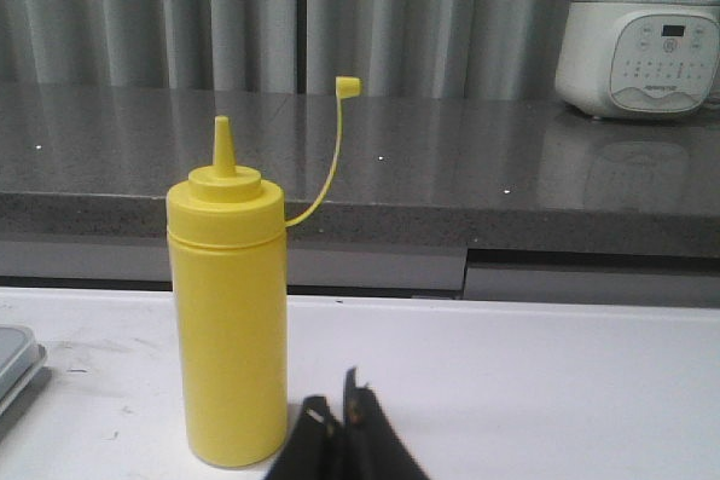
Going 80 mm along the direction the fingers point: short of the seasoning bottle at 231,327 still? -> yes
Please check if the fingers are aligned to the seasoning bottle at 231,327 within 50 mm. -> no
